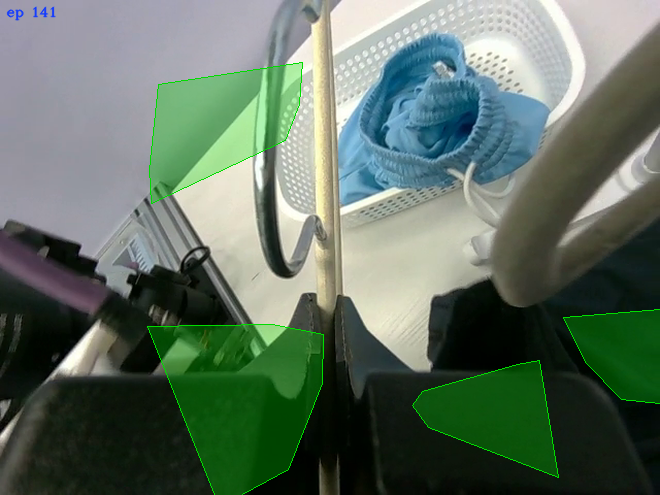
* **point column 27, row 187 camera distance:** 63.8 centimeters
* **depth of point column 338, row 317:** 11.8 centimeters
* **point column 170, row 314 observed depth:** 51.0 centimeters
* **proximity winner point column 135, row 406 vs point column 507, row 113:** point column 135, row 406
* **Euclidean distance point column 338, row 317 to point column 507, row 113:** 28.5 centimeters
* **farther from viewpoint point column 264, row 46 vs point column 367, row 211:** point column 264, row 46
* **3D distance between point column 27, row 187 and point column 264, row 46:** 45.6 centimeters
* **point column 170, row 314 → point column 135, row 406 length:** 51.8 centimeters
